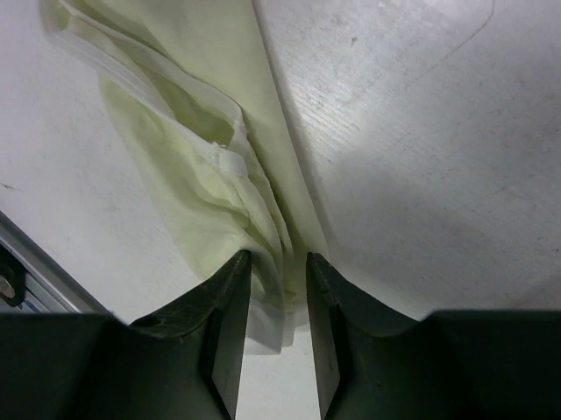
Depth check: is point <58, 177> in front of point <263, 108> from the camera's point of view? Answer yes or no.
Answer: no
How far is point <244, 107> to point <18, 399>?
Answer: 0.127 meters
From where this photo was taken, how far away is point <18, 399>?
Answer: 0.029 meters
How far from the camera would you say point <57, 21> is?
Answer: 0.165 meters
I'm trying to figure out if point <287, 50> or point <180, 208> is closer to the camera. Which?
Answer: point <287, 50>
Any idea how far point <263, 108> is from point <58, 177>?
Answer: 0.182 meters
